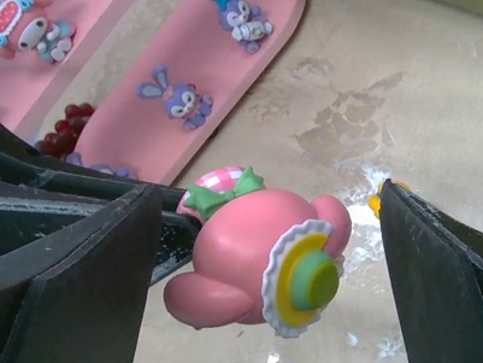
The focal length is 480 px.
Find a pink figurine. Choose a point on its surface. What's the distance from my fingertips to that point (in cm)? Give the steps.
Where the fingertips would meet: at (267, 193), depth: about 14.9 cm
Pink figurine: at (269, 249), depth: about 12.4 cm
Forward = object depth - fingertip depth = 12.4 - 14.9 = -2.5 cm
Right of the fingertips: about 0.1 cm
Down from the fingertips: about 1.2 cm
Total distance = sqrt(forward^2 + right^2 + down^2) = sqrt((-2.5)^2 + 0.1^2 + 1.2^2) = 2.8 cm
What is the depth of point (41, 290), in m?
0.07
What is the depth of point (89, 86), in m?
0.71
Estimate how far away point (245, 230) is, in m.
0.13
